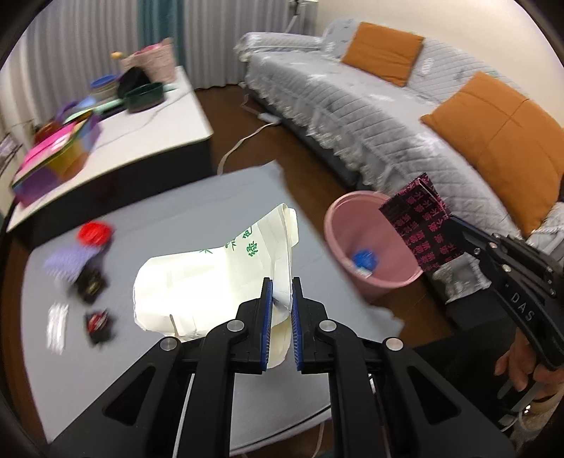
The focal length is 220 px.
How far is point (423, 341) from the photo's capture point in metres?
0.529

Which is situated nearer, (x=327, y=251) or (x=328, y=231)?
(x=327, y=251)

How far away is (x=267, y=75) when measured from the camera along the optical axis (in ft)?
3.598

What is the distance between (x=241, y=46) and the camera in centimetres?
122.1

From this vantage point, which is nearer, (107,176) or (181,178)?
(107,176)

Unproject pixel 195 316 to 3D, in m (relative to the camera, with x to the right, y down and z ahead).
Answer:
(-0.067, 0.066, 0.147)

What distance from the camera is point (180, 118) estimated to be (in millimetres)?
421

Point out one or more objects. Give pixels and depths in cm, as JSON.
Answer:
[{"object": "cream paper bag", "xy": [212, 274], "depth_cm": 15.9}, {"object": "grey table", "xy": [218, 197], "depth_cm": 40.4}]

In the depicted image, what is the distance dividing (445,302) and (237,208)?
692 millimetres

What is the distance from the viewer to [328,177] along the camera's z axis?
96.1 centimetres

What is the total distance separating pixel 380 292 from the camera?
0.387 m

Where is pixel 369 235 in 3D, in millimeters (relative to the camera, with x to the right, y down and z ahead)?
(247, 16, 586)

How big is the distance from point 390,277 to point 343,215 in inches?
8.78

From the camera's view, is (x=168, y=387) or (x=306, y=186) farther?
(x=306, y=186)

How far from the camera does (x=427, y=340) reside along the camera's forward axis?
1.744ft

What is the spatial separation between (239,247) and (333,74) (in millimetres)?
1026

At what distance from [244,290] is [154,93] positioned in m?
0.641

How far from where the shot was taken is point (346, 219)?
21.15 inches
